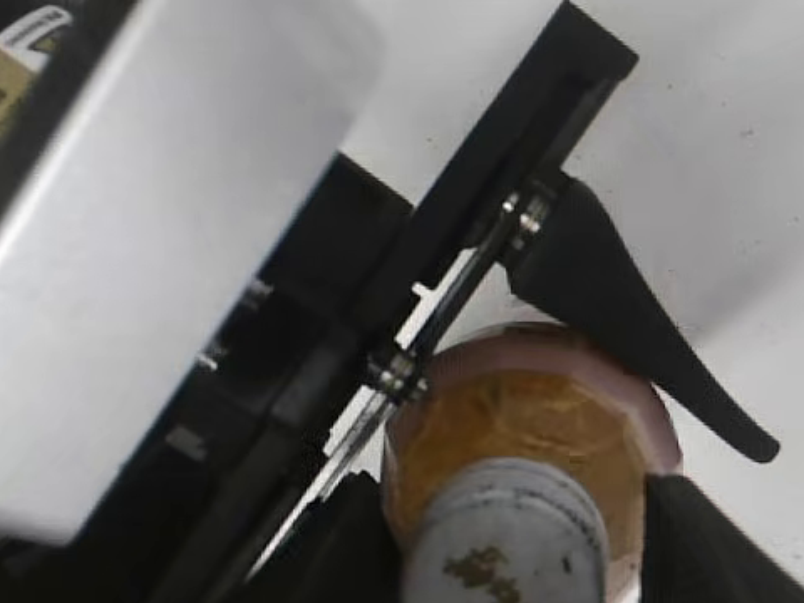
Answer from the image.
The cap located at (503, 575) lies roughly 0.008 m from the fingertips.
